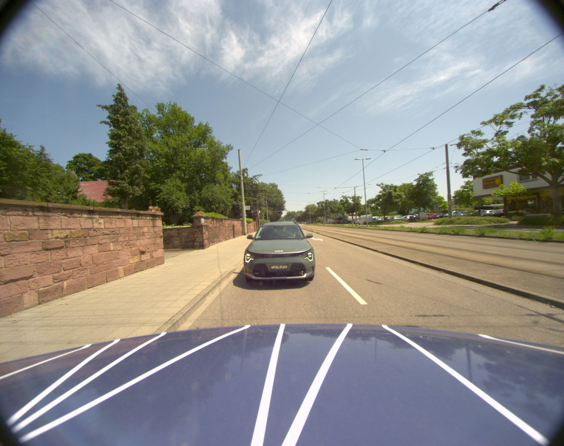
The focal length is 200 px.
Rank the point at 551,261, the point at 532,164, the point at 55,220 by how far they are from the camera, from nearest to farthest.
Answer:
the point at 55,220 → the point at 551,261 → the point at 532,164

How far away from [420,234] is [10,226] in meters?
19.9

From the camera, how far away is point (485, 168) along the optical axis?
2001 centimetres

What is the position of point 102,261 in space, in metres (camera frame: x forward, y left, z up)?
(5.06, 4.61, -0.92)

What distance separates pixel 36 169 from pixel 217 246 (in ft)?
95.7

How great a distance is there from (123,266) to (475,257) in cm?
1172

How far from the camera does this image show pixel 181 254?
11.2 metres

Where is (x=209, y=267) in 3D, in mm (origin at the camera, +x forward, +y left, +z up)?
(7528, 2790, -1613)

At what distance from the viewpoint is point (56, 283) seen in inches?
159

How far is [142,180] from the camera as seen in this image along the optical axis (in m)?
14.3

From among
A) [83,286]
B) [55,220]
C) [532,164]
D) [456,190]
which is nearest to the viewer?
[55,220]

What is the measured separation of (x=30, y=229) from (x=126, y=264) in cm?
242

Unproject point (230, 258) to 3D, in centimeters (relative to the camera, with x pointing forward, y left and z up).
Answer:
(948, 254, -158)

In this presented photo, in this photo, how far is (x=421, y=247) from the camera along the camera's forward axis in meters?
10.2

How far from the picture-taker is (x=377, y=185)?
45.6 meters

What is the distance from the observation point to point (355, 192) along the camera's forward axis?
59844 mm

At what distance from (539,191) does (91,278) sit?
40119mm

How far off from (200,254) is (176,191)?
15.7 metres

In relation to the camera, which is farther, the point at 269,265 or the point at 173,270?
the point at 173,270

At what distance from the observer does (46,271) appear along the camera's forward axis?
153 inches

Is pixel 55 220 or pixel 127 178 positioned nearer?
pixel 55 220

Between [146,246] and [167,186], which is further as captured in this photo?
[167,186]

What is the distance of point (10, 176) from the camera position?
926 inches
